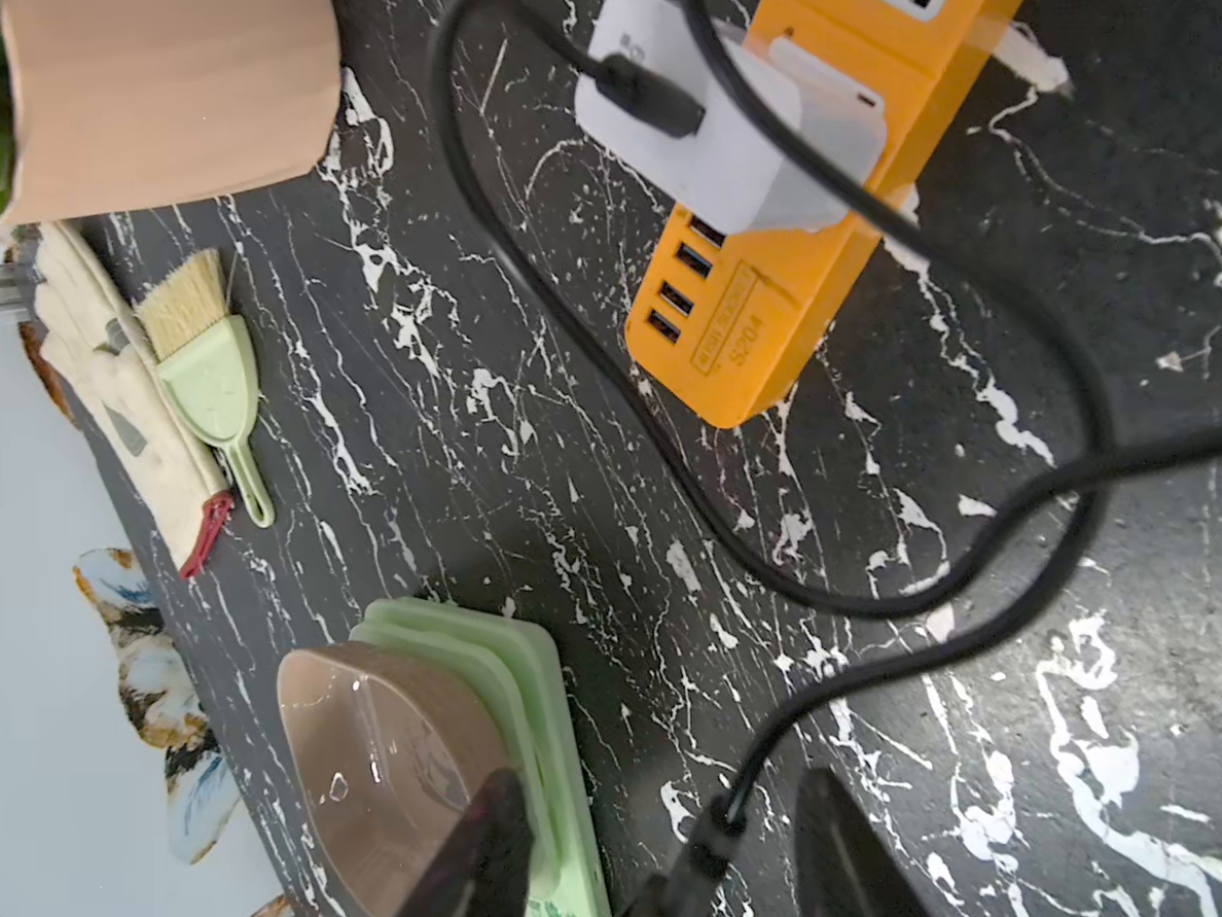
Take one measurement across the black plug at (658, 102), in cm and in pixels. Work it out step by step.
Actual size ≈ 2.0 cm
Endpoints: (601, 71), (699, 125)
Size in pixels = sqrt((699 - 601)^2 + (125 - 71)^2) = 112 px
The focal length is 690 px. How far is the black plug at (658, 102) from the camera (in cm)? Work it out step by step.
Depth = focal length * actual size / size in pixels = 690 * 2.0 / 112 = 12.3 cm
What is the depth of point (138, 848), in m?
0.63
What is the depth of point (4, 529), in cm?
63.1
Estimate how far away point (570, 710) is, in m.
0.33
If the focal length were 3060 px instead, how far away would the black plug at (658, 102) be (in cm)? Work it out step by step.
Depth = focal length * actual size / size in pixels = 3060 * 2.0 / 112 = 54.6 cm
